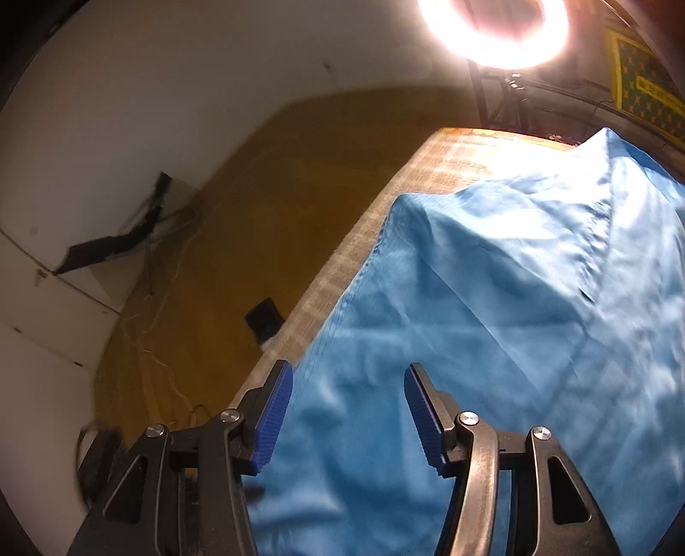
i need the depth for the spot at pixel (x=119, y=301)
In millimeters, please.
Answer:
1769 millimeters
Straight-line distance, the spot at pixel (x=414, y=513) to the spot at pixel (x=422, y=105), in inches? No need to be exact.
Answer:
55 inches
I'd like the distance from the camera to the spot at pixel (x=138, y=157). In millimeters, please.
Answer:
1324 millimeters
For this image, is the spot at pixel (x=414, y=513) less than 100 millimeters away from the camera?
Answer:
Nope
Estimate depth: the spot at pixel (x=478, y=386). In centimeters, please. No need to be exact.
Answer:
19 centimeters
